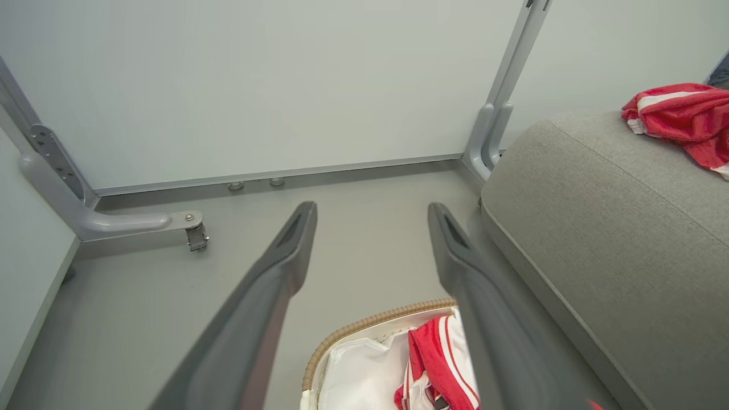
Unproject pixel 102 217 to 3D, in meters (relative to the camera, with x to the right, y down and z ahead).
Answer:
(-0.456, 0.038, 0.467)

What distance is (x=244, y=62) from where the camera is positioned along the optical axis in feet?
1.602

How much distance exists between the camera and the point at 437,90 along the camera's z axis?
0.649 metres

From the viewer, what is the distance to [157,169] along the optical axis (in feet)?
1.842

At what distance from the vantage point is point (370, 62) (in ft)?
1.838

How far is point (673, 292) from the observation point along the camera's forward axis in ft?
0.998

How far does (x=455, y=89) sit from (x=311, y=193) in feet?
1.429

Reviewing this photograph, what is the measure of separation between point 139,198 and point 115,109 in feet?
0.836

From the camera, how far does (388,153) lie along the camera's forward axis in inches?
28.63

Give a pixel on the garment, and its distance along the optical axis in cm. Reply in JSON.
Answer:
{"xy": [433, 353], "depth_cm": 34.6}

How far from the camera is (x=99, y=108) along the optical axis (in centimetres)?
45.6

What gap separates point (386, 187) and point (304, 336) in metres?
0.432

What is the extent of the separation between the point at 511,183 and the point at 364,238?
31.9cm

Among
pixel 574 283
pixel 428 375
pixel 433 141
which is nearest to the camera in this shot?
pixel 428 375

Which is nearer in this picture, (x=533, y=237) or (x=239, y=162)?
(x=533, y=237)

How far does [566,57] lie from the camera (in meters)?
0.692

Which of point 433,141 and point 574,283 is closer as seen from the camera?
point 574,283

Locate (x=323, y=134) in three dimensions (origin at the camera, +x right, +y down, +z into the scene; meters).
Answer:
(-0.091, -0.140, 0.634)
